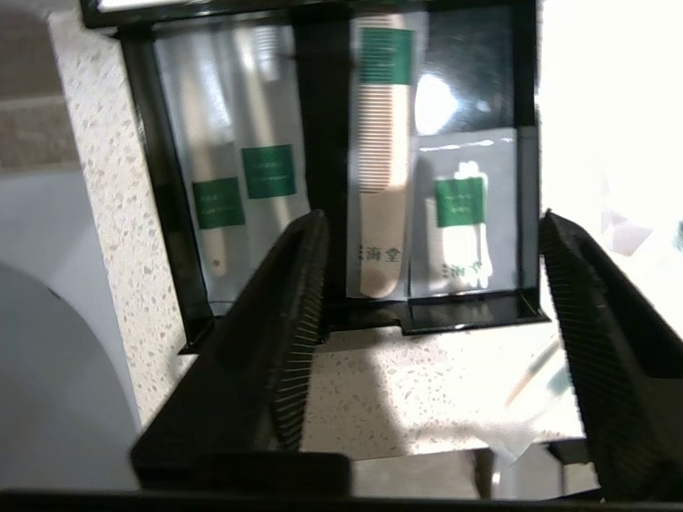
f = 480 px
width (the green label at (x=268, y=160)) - 2.7 cm
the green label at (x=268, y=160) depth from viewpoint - 27.1 cm
